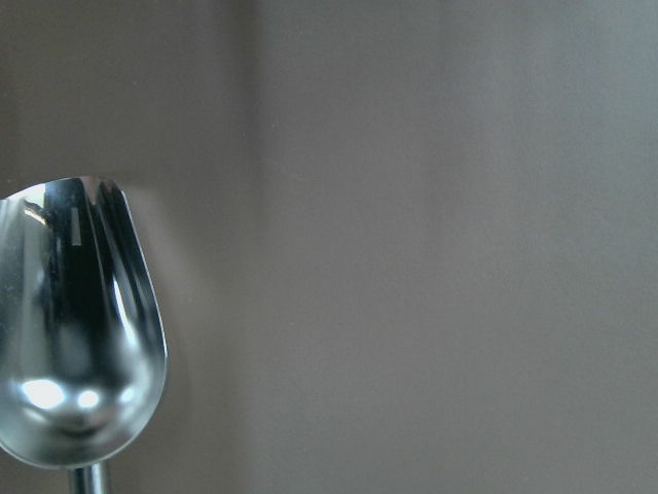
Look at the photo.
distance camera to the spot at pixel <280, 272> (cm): 27
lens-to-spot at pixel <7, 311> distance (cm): 24
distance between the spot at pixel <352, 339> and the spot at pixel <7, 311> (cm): 18
